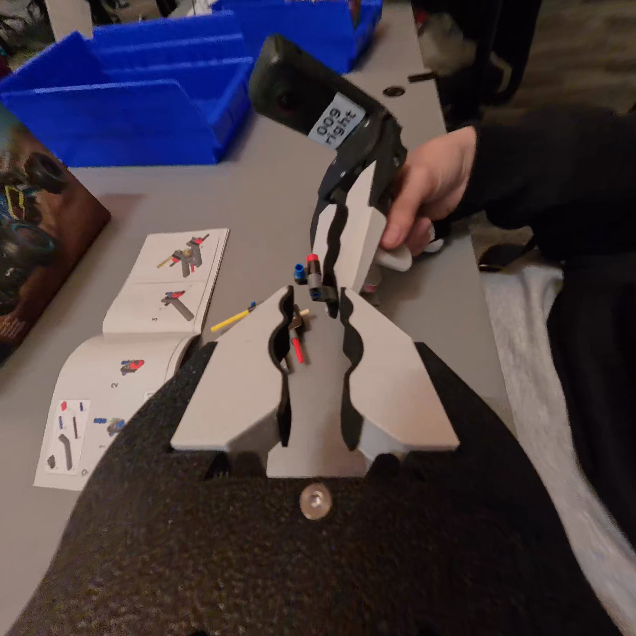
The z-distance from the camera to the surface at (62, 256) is 0.300 meters.
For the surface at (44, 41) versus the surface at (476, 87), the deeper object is the surface at (44, 41).
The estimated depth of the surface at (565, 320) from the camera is 0.236 meters.
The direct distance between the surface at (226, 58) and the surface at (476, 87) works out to 0.809 meters.
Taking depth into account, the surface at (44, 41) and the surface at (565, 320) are 5.446 meters apart.
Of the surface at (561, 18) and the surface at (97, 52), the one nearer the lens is the surface at (97, 52).
